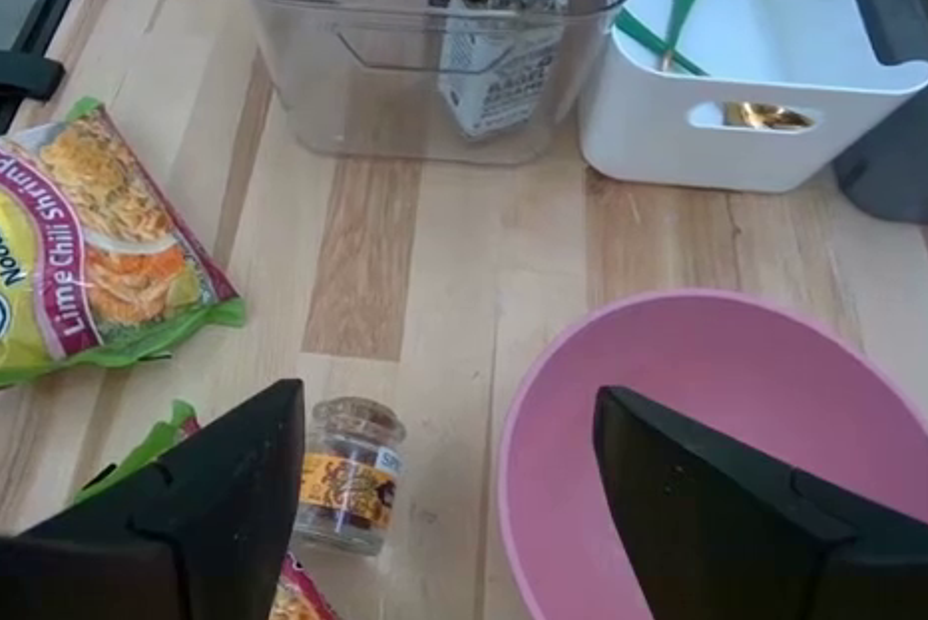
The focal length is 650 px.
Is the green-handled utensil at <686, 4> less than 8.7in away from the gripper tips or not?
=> no
